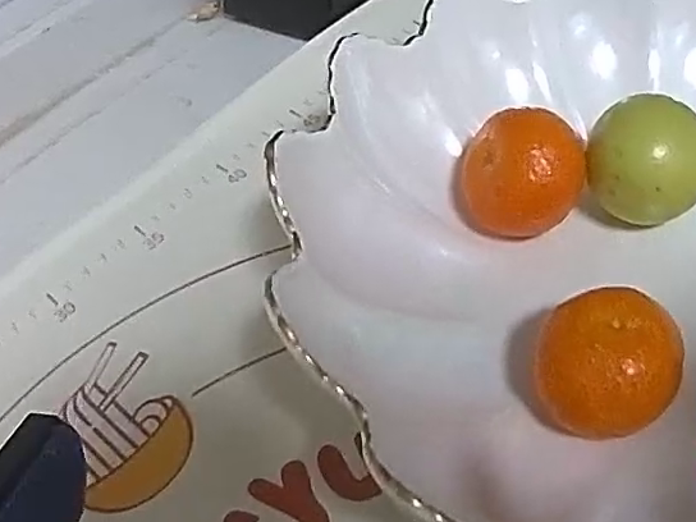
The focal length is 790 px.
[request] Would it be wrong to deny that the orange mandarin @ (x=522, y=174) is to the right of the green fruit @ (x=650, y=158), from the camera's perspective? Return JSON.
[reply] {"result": "no"}
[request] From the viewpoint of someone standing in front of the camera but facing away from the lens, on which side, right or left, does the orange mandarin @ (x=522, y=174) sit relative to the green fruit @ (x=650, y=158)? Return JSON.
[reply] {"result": "left"}
